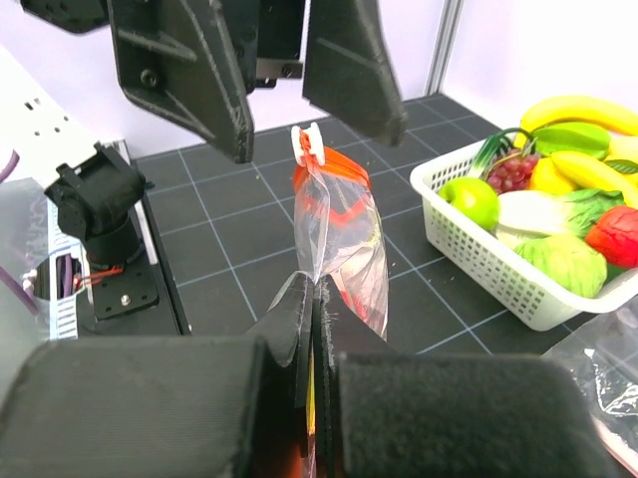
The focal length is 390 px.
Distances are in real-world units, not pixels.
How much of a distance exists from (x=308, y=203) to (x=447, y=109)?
82.1 centimetres

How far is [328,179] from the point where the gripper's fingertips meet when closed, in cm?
4.1

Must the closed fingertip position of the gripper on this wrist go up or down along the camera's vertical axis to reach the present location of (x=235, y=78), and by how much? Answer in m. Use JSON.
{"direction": "up", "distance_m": 0.067}

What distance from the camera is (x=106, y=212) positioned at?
413 millimetres

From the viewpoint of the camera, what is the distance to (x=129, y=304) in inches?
17.78

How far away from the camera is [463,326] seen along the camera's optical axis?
1.485ft

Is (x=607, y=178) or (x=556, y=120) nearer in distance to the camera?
(x=607, y=178)

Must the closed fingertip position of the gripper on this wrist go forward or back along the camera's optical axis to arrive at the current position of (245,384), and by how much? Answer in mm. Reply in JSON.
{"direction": "back", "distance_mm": 110}

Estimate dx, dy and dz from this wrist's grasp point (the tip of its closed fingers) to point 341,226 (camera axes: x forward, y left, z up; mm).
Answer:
(2, -11, 23)

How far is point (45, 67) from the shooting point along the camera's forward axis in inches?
23.72

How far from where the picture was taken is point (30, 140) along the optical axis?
1.206 ft

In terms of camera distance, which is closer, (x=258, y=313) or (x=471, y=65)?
(x=258, y=313)

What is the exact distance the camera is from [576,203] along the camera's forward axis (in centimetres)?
47.5

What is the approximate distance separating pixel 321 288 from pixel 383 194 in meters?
0.521

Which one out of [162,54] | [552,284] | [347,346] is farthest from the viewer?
[552,284]

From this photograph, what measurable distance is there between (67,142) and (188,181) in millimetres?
255

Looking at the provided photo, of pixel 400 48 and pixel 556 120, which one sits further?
pixel 400 48

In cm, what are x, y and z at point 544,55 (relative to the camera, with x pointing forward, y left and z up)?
(70.8, -41.2, 33.7)

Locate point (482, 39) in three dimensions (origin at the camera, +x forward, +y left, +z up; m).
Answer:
(0.813, -0.342, 0.420)

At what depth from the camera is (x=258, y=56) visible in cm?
19.4

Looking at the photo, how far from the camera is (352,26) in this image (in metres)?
0.152

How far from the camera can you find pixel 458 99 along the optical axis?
35.78 inches

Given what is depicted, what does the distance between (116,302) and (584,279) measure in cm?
51.3

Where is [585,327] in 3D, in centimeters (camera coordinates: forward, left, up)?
(43.4, -29.8, -10.0)

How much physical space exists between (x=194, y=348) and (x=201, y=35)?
0.375 feet

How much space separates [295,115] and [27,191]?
49.5 centimetres

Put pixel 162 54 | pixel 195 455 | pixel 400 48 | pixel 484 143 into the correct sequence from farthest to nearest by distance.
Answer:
pixel 400 48 → pixel 484 143 → pixel 162 54 → pixel 195 455
